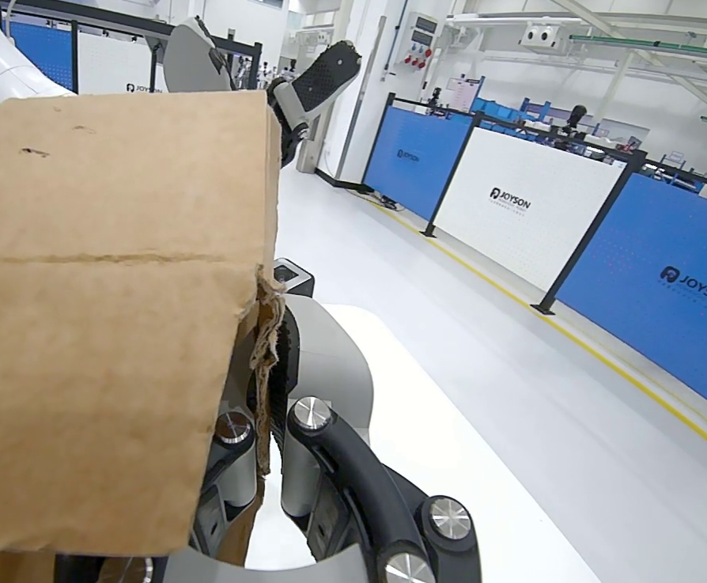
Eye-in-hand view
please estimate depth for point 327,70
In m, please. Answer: about 0.242 meters
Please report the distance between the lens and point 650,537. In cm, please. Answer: about 135.1 centimeters
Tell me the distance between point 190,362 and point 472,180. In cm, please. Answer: about 367.1 centimeters
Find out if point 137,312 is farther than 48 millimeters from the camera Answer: yes
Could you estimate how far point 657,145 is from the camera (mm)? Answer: about 4751 millimeters
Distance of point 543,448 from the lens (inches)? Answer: about 62.7 inches
